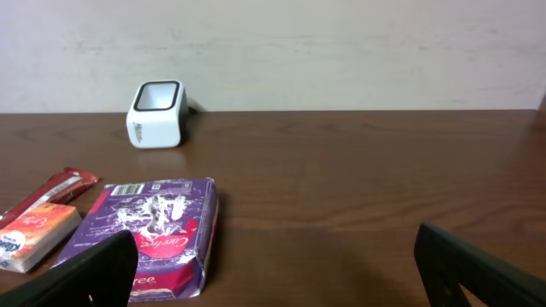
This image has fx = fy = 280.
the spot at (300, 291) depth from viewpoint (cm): 25
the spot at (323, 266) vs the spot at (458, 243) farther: spot at (323, 266)
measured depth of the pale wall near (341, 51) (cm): 54
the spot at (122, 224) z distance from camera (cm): 26
